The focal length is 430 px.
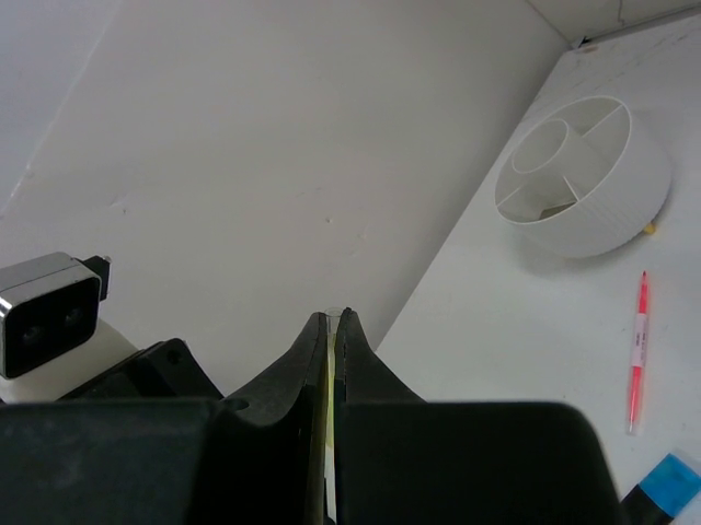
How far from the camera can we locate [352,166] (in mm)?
664

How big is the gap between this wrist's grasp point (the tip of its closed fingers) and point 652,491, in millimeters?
293

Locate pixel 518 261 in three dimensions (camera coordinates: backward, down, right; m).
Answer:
(-0.534, -0.004, 0.205)

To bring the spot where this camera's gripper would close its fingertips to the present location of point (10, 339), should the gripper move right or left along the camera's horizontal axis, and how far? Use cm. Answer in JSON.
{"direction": "left", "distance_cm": 12.8}

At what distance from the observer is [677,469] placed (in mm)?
293

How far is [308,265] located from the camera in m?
0.678

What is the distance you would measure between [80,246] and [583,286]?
625 mm

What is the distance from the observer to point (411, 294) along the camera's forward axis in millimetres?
695

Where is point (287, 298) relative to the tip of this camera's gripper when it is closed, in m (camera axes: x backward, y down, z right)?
(-0.531, 0.032, -0.097)

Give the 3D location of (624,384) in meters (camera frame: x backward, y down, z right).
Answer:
(-0.359, 0.100, 0.228)

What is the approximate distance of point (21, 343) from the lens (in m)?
0.172

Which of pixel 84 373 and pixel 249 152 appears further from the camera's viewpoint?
pixel 249 152

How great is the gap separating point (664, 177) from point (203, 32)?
22.18 inches

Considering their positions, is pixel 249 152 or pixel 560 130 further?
pixel 249 152

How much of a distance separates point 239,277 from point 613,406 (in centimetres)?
49.8

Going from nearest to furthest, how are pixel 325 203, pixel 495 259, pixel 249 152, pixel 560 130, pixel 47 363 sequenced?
pixel 47 363 → pixel 560 130 → pixel 495 259 → pixel 249 152 → pixel 325 203

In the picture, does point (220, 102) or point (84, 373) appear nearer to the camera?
point (84, 373)

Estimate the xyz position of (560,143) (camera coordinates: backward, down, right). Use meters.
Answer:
(-0.421, -0.119, 0.204)

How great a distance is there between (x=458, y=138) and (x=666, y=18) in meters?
0.295

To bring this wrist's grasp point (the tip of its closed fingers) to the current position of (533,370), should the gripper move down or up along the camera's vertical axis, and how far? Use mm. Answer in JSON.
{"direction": "down", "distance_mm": 88}

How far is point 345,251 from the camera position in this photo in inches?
27.17

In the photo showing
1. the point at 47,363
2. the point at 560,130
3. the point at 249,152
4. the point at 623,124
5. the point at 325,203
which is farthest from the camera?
the point at 325,203

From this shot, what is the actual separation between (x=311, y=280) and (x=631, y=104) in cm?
48.4

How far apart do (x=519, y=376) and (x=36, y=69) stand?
26.71 inches

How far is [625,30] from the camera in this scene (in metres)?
0.600

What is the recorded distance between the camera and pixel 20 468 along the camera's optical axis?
3.1cm

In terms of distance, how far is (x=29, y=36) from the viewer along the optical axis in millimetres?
525
